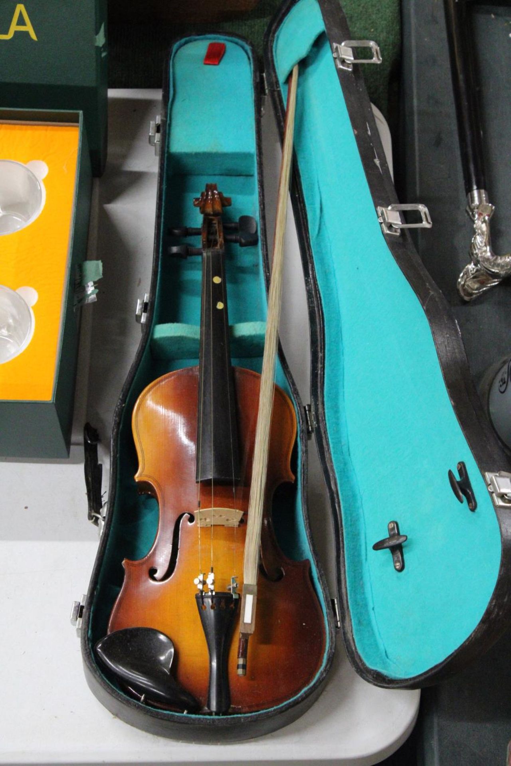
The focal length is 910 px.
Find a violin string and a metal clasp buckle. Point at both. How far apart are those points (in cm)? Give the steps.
Violin string: at (228, 399), depth ≈ 94.5 cm
Metal clasp buckle: at (397, 220), depth ≈ 93.7 cm
Offset across the image ≈ 25.3 cm
Depth offset = 94.5 − 93.7 = 0.8 cm
Total distance = √(offset across the image² + depth offset²) = √(25.3² + 0.8²) = 25.3 cm
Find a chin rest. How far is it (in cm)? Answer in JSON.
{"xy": [145, 666], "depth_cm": 82.5}
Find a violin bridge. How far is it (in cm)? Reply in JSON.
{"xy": [218, 517], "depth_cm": 88.7}
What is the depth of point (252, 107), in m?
1.180
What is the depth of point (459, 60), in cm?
122.0
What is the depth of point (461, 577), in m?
0.785
